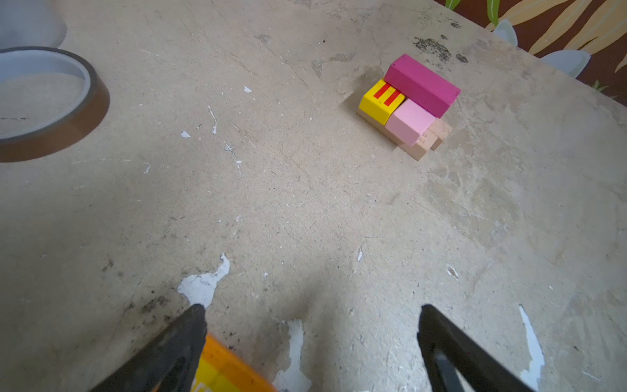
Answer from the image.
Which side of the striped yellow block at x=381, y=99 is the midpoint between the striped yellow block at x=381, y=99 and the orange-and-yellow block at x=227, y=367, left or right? left
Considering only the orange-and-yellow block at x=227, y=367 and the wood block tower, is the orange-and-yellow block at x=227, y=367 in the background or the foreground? the foreground
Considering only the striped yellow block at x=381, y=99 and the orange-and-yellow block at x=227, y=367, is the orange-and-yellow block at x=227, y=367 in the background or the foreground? the foreground
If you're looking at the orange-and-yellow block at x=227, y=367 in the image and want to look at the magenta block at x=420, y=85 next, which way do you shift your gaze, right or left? right
